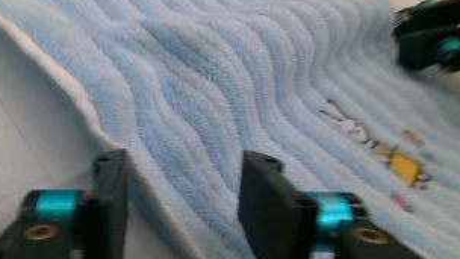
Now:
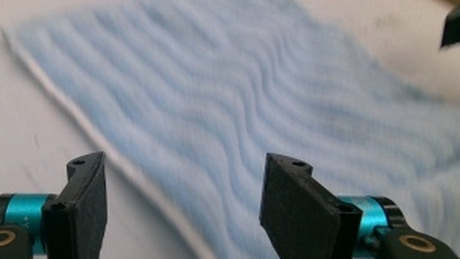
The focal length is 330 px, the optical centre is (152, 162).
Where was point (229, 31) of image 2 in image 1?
out of view
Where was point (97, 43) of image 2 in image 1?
out of view
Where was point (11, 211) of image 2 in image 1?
on the gripper
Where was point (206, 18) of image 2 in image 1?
out of view
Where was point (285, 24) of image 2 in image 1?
out of view
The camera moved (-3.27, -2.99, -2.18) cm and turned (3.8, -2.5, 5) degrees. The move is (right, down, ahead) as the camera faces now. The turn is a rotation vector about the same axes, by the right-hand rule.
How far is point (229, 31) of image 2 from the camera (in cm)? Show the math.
In image 1: out of view, so can't triangulate
Depth by eye ~ 25.8 cm
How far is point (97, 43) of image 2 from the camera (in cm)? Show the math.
In image 1: out of view, so can't triangulate
Depth by eye ~ 21.1 cm
